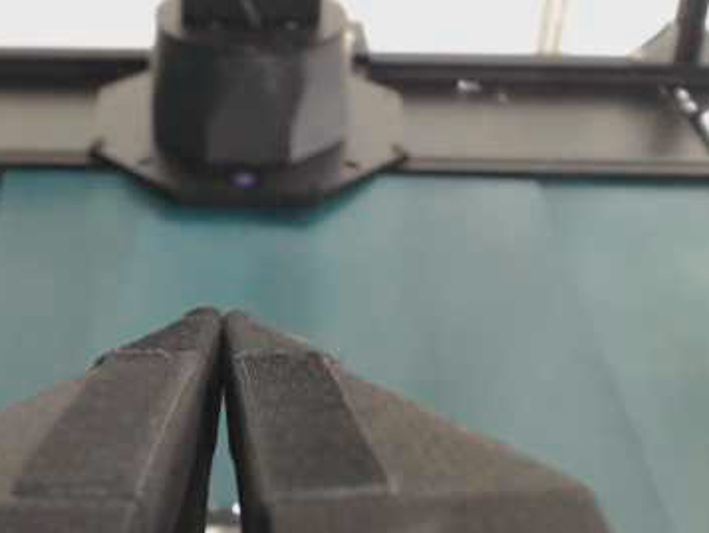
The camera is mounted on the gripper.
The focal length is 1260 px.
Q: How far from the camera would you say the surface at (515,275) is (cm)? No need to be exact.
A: ~67 cm.
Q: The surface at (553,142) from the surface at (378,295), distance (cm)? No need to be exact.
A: ~23 cm.
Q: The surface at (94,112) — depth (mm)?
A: ~820 mm.
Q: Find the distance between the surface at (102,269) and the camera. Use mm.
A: ~650 mm.
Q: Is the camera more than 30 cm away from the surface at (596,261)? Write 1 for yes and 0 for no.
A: 1
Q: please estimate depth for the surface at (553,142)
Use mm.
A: ~818 mm.
